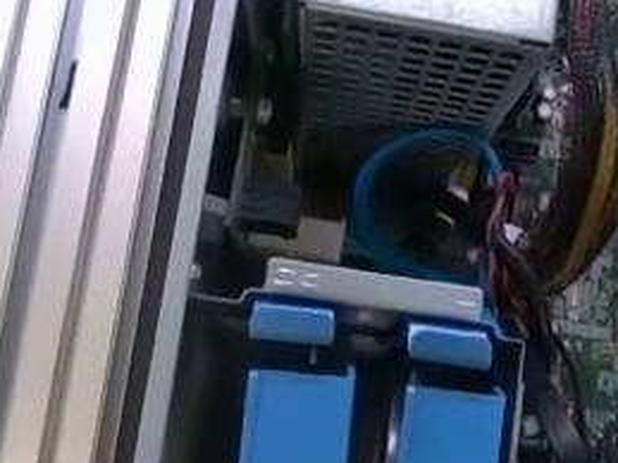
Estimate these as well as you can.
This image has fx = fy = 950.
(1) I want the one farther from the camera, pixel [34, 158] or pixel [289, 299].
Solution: pixel [34, 158]
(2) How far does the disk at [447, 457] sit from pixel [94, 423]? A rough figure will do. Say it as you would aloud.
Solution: nineteen centimetres
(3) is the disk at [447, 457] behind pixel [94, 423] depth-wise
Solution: no
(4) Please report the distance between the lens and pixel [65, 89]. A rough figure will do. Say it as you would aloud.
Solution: thirty-six centimetres
